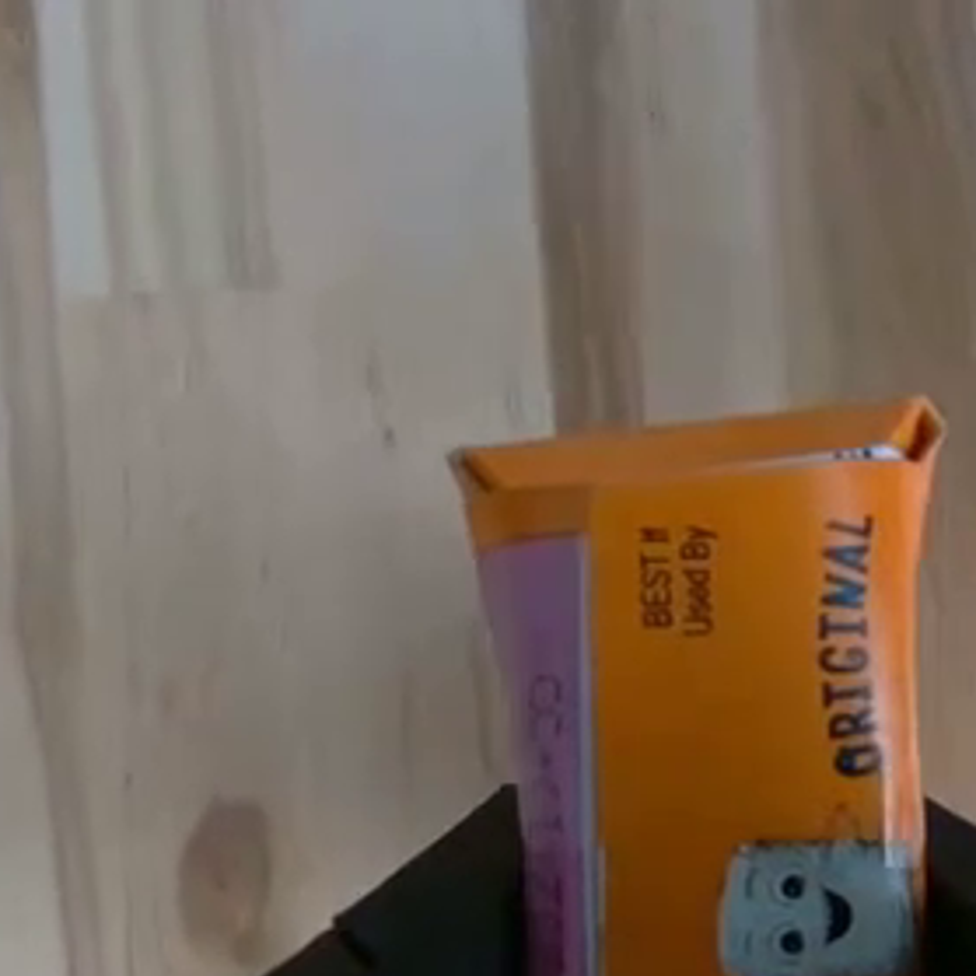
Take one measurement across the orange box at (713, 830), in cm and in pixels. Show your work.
Physical size ≈ 2.8 cm
Endpoints: (525, 834), (920, 827)
Size in pixels = √((920 − 525)² + (834 − 827)²) = 395 px
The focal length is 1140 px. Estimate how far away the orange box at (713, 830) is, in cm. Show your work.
Distance from the camera = focal length × physical size / size in pixels = 1140 × 2.8 / 395 = 8.1 cm
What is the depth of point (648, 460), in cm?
8.2
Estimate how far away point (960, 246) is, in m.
0.218
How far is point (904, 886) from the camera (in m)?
0.080
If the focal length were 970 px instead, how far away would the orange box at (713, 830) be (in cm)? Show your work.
Distance from the camera = focal length × physical size / size in pixels = 970 × 2.8 / 395 = 6.9 cm
